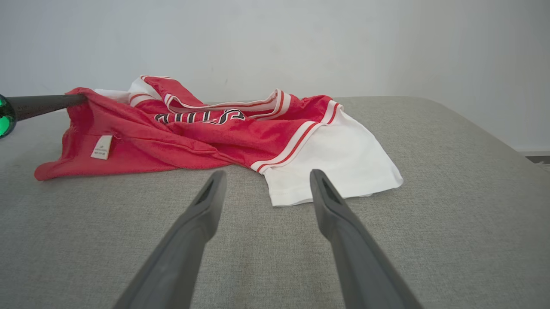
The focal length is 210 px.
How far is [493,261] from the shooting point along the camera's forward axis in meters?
0.162

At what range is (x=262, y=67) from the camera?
0.588 metres

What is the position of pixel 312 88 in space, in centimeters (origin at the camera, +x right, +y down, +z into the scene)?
(11.1, -24.4, 61.9)

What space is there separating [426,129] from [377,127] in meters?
0.076

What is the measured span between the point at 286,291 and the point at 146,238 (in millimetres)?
132

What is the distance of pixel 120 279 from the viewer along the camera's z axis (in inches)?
6.50

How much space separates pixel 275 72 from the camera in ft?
1.953

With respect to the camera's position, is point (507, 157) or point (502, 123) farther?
point (502, 123)

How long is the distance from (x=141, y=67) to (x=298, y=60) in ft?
1.469

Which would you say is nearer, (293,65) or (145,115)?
(145,115)

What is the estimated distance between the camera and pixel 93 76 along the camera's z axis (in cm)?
60.3

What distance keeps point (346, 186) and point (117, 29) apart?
27.68 inches

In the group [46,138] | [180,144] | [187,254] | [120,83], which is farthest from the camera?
[120,83]

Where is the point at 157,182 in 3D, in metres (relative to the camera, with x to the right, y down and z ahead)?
(-0.132, 0.013, 0.237)

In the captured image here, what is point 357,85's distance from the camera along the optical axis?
2.006 ft

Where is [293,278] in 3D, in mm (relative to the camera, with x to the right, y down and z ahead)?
(15, 83, 162)

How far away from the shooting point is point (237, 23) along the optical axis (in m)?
0.528

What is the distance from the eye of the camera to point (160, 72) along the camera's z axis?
0.596 meters

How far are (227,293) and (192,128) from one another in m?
0.183

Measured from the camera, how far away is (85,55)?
571 mm

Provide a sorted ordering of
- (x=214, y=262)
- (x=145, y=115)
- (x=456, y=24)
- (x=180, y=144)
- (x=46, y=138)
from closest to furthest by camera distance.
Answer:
(x=214, y=262) → (x=180, y=144) → (x=145, y=115) → (x=46, y=138) → (x=456, y=24)

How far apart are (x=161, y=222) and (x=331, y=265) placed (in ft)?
0.519

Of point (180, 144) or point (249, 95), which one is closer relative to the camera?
point (180, 144)
